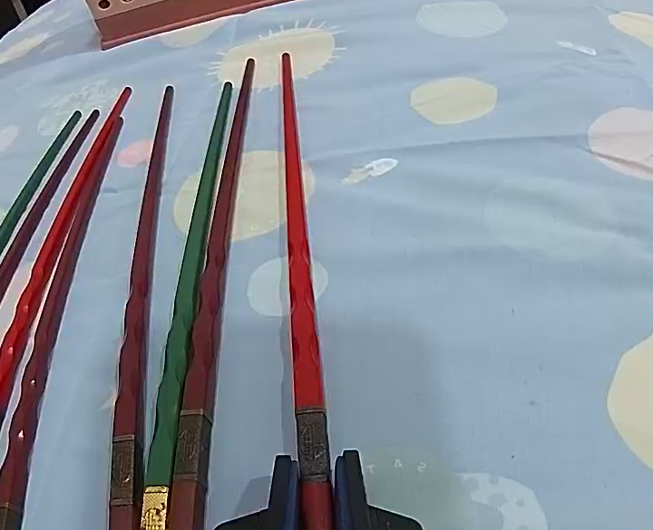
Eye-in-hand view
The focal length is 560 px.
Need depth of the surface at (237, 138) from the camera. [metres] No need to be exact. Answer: Maybe 0.23 m.
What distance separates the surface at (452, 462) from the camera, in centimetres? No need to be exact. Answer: Roughly 12 cm from the viewpoint.
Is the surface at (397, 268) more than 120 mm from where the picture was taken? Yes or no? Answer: Yes.
